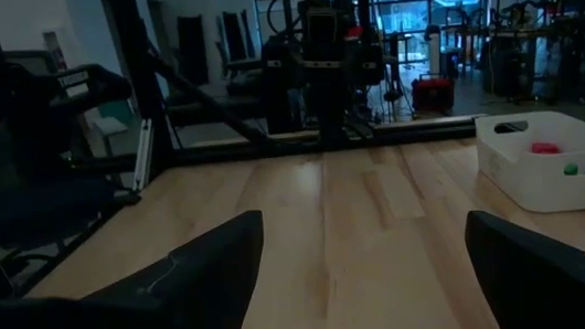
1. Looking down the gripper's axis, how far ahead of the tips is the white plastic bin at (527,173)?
about 31.2 cm
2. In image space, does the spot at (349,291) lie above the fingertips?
no
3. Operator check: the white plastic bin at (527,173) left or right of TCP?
right
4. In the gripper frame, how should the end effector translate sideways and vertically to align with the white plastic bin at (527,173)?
22.7 cm right / 11.0 cm down
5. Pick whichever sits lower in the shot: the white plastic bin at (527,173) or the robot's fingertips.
the robot's fingertips
